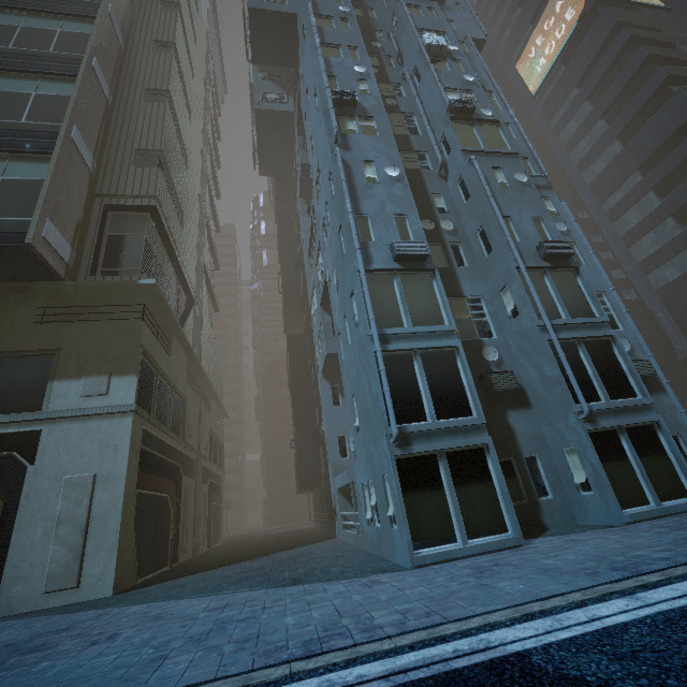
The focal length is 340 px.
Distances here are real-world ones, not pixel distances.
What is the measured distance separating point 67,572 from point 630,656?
48.2ft

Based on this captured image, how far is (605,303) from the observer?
49.4ft

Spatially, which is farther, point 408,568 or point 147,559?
point 147,559

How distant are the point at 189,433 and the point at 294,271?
16478mm

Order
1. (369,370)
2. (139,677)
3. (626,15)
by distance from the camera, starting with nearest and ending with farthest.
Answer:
1. (139,677)
2. (369,370)
3. (626,15)

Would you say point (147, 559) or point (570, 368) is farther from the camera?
point (147, 559)

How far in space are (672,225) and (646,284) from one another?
4543mm

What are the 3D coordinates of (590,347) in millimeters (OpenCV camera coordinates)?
(8559, 130, 11883)

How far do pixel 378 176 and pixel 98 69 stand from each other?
1814cm

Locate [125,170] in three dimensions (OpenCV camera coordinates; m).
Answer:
(-12.12, -9.62, 19.06)

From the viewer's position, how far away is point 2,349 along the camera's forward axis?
543 inches

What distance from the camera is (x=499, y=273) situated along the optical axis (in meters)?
13.4

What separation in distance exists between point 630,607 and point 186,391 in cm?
2225

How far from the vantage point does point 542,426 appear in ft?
38.3

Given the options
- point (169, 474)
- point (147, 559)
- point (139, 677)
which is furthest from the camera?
point (169, 474)

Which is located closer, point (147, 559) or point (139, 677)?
point (139, 677)

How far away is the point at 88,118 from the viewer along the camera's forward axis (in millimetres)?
17828

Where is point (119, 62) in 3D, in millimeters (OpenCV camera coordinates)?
(-14599, -18310, 22406)

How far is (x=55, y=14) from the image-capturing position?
19859 millimetres

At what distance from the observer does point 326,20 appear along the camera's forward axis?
62.9ft

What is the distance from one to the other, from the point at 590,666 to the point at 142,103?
29.9 meters

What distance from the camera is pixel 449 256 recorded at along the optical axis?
1459 centimetres

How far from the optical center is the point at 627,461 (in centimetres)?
1020
